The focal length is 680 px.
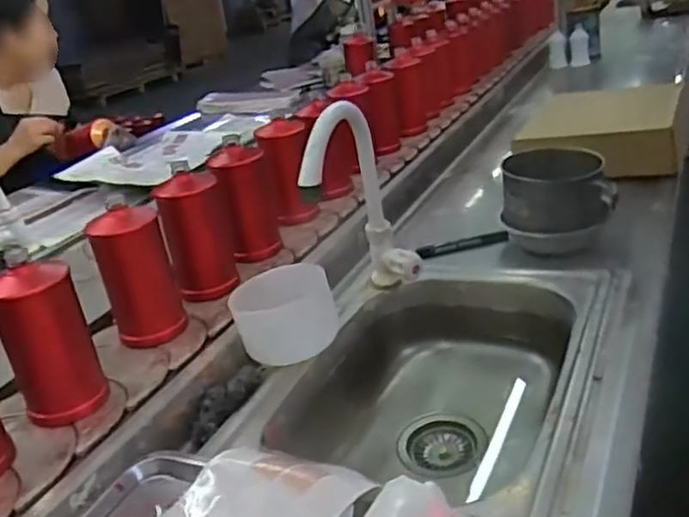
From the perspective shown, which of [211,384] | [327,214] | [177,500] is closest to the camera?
[177,500]

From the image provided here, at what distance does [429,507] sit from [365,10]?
2164 millimetres

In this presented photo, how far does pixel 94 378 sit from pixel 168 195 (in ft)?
0.913

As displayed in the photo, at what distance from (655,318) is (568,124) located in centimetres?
51.6

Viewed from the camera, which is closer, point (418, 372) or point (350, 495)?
point (350, 495)

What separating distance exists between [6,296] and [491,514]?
0.529m

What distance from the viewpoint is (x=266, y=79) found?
2.459 meters

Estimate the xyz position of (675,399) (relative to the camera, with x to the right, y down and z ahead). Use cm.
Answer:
(68.1, 29.0, 140.1)

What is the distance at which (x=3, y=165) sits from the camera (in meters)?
1.626

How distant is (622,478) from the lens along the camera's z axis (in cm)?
55.9

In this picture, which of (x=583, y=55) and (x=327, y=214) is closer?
(x=327, y=214)

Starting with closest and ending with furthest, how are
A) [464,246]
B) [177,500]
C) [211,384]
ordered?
[177,500] → [211,384] → [464,246]

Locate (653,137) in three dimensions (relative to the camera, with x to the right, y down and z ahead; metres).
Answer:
(0.500, -0.195, 1.104)

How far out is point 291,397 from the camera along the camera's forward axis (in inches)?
31.22

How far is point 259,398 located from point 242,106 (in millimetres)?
1578

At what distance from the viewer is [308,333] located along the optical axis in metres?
0.823

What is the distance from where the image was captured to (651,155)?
1114mm

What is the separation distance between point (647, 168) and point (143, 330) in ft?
2.725

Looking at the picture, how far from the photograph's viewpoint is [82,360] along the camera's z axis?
762 millimetres

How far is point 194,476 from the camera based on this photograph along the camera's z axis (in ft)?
2.179

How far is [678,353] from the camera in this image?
140.0 cm

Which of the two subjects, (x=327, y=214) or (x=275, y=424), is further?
(x=327, y=214)

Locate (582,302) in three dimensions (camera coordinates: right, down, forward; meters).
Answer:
(0.290, 0.054, 0.830)
